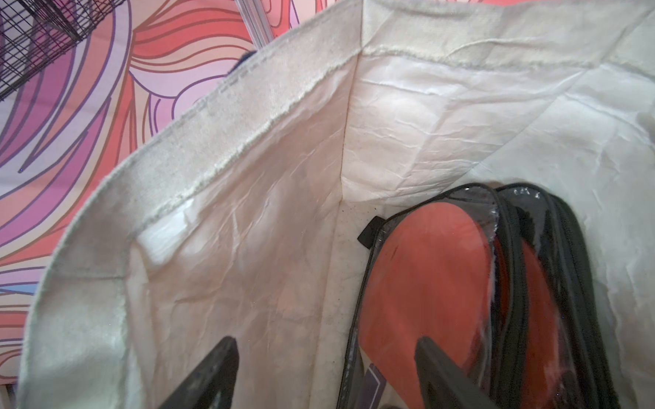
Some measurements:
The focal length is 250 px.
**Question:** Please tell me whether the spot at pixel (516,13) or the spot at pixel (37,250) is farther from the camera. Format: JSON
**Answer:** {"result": "spot at pixel (37,250)"}

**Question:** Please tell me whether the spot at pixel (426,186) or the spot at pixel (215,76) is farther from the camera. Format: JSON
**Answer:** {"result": "spot at pixel (215,76)"}

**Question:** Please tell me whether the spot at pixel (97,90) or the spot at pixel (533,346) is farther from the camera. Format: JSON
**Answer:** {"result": "spot at pixel (97,90)"}

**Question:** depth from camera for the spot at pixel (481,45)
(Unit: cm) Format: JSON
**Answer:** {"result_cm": 11.4}

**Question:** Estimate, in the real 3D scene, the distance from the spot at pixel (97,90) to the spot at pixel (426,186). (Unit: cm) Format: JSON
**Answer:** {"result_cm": 47.7}

